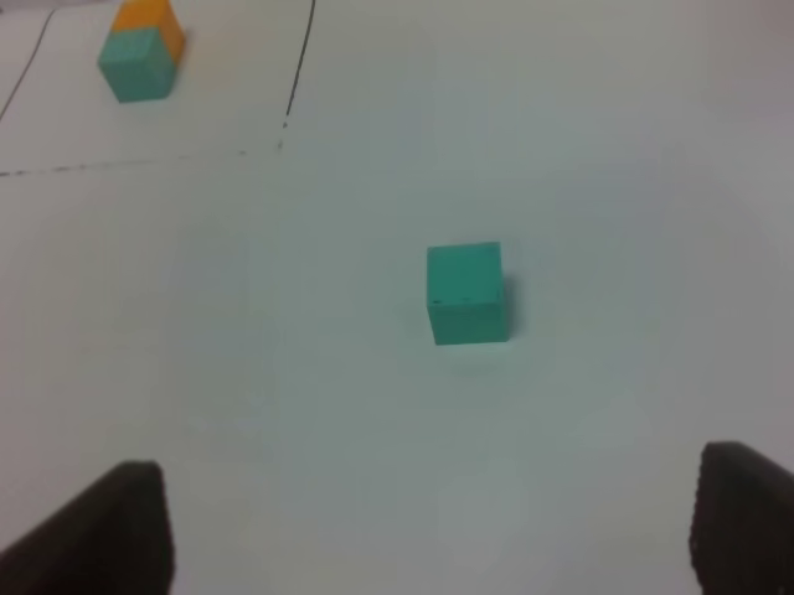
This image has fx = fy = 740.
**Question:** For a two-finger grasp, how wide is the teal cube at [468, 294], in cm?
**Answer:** 4.1

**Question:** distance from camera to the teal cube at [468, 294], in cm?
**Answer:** 39.0

